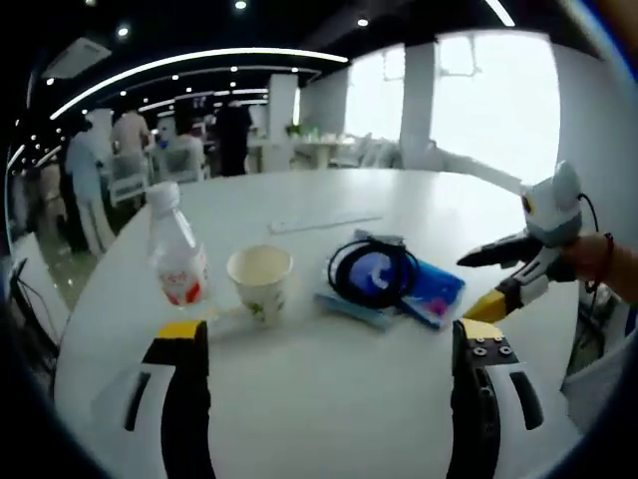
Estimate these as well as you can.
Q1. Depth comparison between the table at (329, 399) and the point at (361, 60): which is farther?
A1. The point at (361, 60).

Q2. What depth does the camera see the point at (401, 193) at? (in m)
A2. 0.77 m.

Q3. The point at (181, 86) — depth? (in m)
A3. 3.58 m.

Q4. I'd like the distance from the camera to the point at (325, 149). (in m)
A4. 3.48 m.

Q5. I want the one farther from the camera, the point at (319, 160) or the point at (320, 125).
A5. The point at (320, 125).

